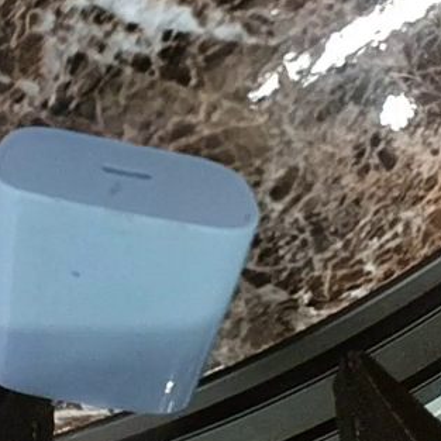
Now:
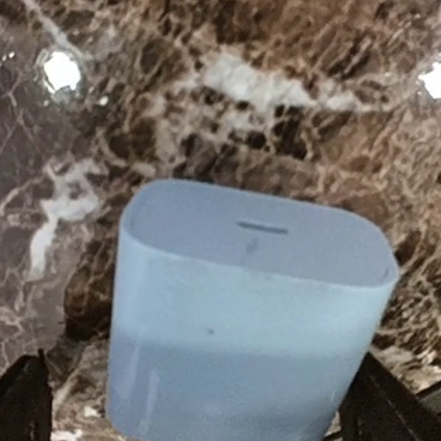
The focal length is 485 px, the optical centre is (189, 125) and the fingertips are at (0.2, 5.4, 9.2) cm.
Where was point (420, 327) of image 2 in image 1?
[296, 266]
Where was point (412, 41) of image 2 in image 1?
out of view
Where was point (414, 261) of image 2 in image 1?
[292, 197]
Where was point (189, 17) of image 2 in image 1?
out of view
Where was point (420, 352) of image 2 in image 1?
[296, 292]
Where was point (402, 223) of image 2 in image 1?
[281, 158]
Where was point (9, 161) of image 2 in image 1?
out of view
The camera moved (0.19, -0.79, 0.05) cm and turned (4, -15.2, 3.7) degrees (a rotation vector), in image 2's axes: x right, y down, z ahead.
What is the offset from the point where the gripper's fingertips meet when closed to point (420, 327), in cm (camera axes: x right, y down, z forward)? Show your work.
In image 1: (296, 266)
Lens distortion: too large to triangulate
Depth by eye ≈ 8.9 cm
Right of the camera ≈ 4.9 cm
Down from the camera ≈ 4.3 cm
From the fingertips = (right, down, depth) - fingertips = (4.9, 4.3, 8.9) - (0.2, 5.4, 9.2) = (4.7, -1.1, -0.3) cm
If I closed now, would that point be between the fingertips? maybe
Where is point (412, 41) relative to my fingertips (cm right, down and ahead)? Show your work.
In image 1: out of view, so can't triangulate
Depth by eye ≈ 7.6 cm
Right of the camera ≈ 3.8 cm
Down from the camera ≈ -1.4 cm
From the fingertips = (right, down, depth) - fingertips = (3.8, -1.4, 7.6) - (0.2, 5.4, 9.2) = (3.6, -6.8, -1.6) cm
If I closed now, would that point be between the fingertips? no
